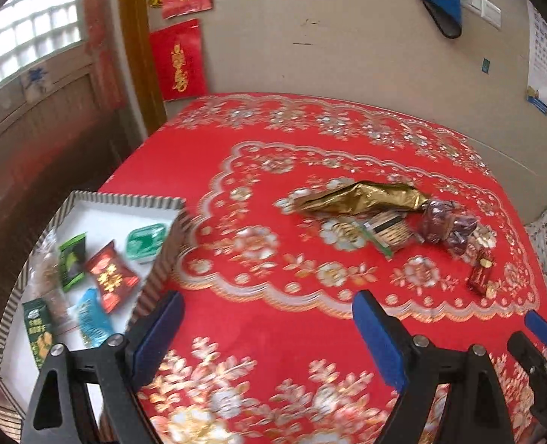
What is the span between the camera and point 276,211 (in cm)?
28.2

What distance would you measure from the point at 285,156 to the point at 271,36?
1.348 feet

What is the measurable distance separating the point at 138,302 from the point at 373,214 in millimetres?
278

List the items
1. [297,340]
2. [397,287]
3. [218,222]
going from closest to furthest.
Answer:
[297,340] → [397,287] → [218,222]

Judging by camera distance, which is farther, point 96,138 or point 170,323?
point 96,138

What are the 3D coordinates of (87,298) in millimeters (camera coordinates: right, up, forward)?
(-191, -77, 172)

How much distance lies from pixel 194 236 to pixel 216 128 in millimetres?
277

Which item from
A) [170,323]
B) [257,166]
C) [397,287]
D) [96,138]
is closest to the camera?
[170,323]

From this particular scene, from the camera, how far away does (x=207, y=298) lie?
8.13 inches

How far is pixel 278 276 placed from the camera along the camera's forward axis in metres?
0.224

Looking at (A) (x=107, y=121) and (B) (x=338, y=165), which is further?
(A) (x=107, y=121)

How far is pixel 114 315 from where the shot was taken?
183 mm

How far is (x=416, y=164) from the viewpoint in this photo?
370mm

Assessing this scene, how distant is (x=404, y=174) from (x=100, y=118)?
2.437ft

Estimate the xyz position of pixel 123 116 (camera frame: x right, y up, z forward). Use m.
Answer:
(-0.458, 0.332, 0.552)

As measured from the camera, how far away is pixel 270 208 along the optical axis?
28.5cm

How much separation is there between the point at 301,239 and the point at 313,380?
0.147m

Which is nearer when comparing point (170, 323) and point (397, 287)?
point (170, 323)

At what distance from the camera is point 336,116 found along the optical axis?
19.11 inches

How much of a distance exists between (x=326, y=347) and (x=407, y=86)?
67.8cm

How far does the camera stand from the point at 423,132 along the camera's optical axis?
1.574 ft

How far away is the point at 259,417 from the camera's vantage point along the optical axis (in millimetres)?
135

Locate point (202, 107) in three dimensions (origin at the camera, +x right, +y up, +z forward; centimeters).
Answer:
(-18.3, 30.1, 53.3)
